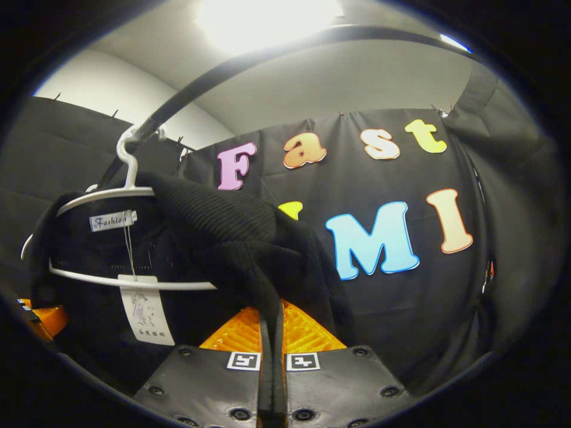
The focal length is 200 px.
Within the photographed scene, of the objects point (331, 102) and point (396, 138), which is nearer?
point (396, 138)

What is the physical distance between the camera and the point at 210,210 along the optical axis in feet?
0.377

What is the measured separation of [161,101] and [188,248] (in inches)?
96.25

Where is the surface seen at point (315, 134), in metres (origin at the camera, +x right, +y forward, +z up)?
(0.169, 0.948, 0.494)

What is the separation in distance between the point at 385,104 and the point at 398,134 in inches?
70.25

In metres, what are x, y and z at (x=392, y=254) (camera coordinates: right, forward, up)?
(0.398, 0.613, -0.165)

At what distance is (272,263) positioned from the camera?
0.124 meters

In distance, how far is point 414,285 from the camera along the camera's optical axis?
542 millimetres

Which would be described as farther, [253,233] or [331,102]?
[331,102]

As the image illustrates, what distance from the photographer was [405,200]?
65.1 centimetres

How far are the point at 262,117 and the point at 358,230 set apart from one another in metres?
2.318

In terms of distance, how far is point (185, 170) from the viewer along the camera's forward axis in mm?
1155

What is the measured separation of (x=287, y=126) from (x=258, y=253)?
1.126m

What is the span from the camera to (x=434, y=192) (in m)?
0.600

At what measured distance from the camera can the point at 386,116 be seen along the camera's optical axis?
82.4 cm

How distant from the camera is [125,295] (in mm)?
123

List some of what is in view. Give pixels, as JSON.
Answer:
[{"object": "ceiling light", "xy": [266, 18]}]

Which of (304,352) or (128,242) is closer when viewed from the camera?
(304,352)
